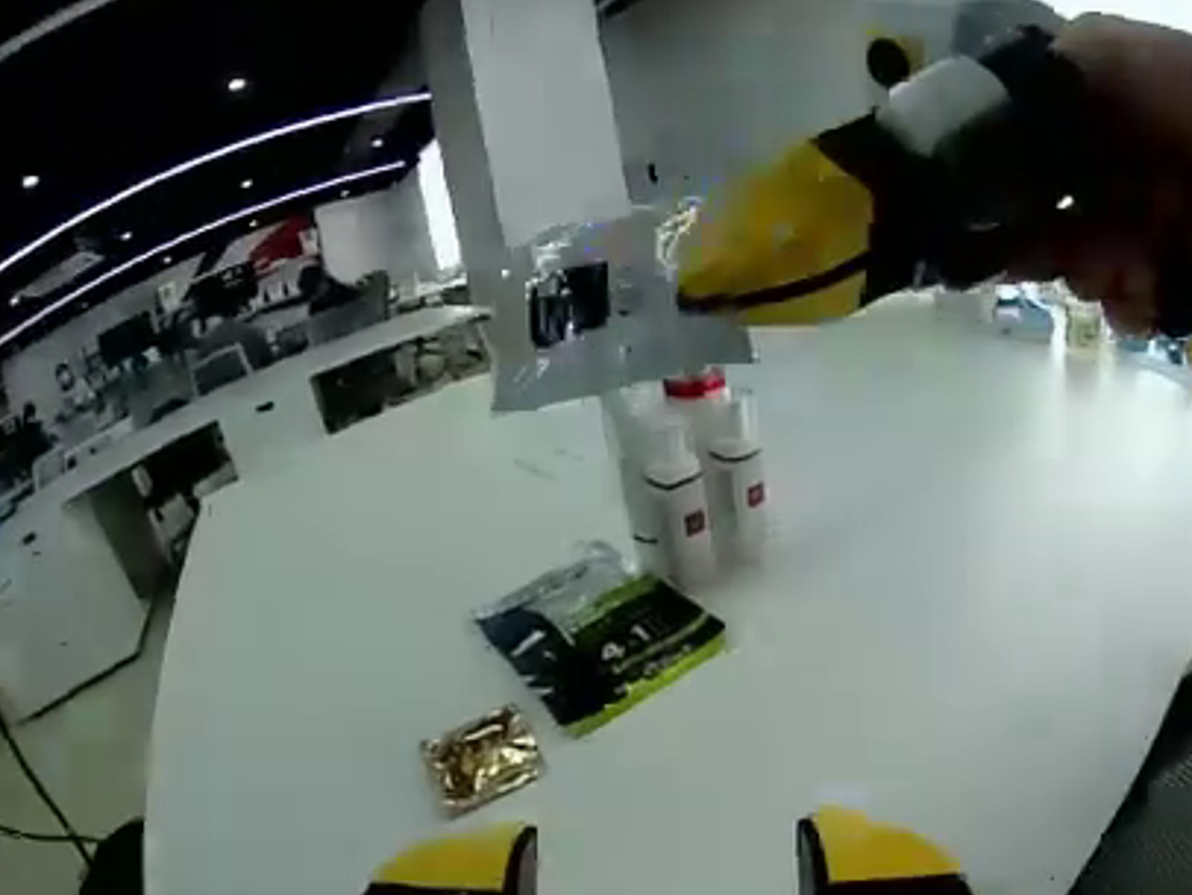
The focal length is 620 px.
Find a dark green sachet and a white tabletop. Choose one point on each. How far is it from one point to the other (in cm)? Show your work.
Dark green sachet: pixel (609, 638), depth ≈ 38.1 cm
White tabletop: pixel (926, 594), depth ≈ 36.8 cm
Offset across the image ≈ 20.3 cm
Depth offset = 38.1 - 36.8 = 1.3 cm
Distance = sqrt(offset across the image^2 + depth offset^2) = sqrt(20.3^2 + 1.3^2) = 20.3 cm
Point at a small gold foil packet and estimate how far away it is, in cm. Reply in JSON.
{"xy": [480, 755], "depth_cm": 31.5}
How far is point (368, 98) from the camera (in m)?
3.47
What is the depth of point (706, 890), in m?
0.23
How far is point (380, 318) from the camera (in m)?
3.11
